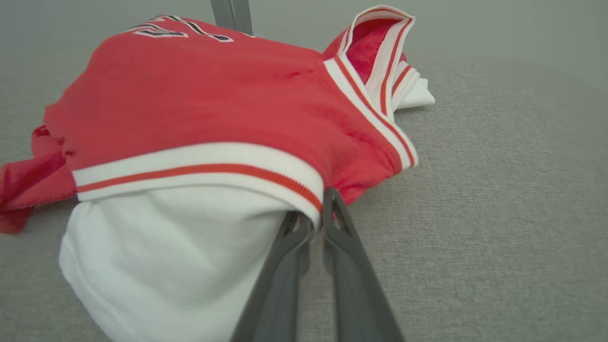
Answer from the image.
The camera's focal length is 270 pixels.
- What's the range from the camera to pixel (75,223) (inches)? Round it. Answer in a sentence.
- The camera sees pixel (75,223) at a depth of 5 inches.
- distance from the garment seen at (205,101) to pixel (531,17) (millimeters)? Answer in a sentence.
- In the real scene, the garment seen at (205,101) and pixel (531,17) are separated by 693 millimeters, point to point.
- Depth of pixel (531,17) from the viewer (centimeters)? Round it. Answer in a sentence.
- From the viewpoint of this photo, pixel (531,17) is 51 centimeters away.
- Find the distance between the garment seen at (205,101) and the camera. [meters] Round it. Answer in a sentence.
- Along the camera's viewing axis, the garment seen at (205,101) is 0.12 meters out.
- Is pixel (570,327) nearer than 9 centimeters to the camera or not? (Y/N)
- N
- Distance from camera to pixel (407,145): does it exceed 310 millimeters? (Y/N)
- N
